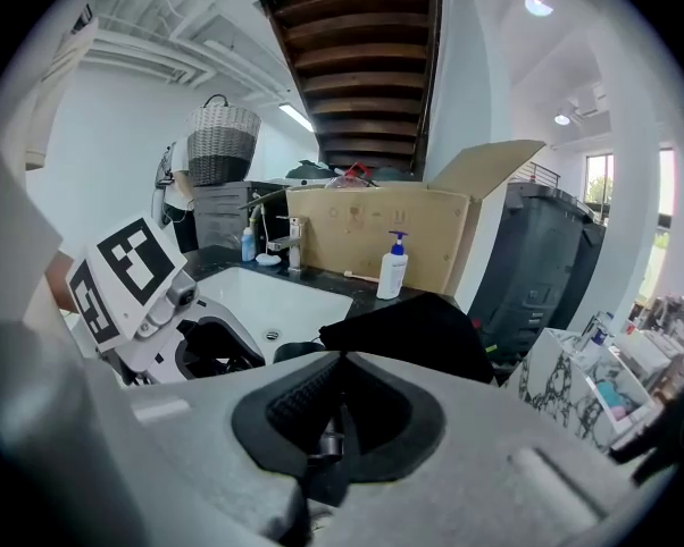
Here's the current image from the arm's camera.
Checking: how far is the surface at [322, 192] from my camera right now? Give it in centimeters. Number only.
45.1
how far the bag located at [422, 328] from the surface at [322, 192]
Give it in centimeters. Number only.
42.5
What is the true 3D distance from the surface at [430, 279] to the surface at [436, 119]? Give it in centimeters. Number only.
195.5
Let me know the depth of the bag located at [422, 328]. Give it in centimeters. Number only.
32.5
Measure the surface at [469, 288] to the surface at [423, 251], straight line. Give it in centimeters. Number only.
40.8
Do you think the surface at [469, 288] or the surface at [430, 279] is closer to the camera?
surface at [430, 279]
